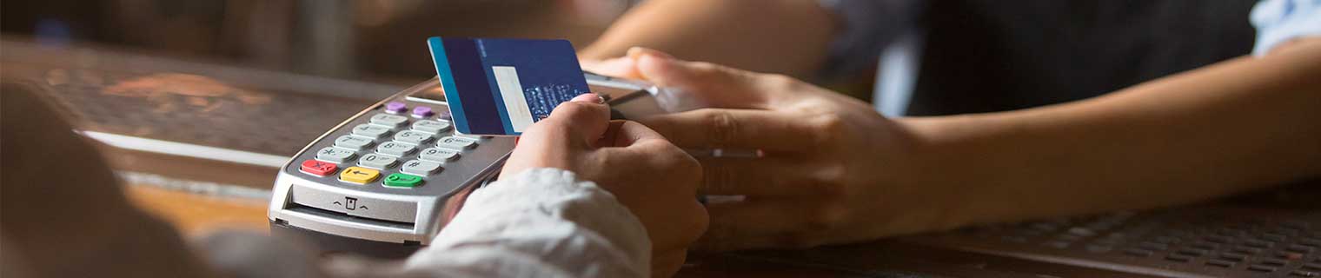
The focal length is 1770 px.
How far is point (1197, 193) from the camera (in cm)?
100.1
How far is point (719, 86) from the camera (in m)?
0.89
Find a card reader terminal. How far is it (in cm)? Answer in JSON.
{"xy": [401, 173], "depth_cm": 74.1}
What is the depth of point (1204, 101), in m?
1.02
